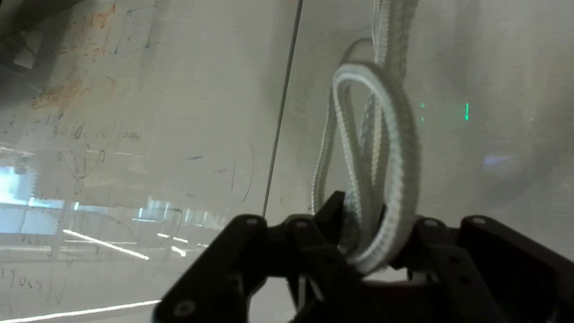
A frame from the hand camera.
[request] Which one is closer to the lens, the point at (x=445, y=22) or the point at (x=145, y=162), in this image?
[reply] the point at (x=445, y=22)
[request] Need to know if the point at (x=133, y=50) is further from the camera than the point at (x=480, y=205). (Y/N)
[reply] Y
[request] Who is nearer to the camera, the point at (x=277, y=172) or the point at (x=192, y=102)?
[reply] the point at (x=277, y=172)
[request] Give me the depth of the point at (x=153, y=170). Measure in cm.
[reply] around 48.1 centimetres
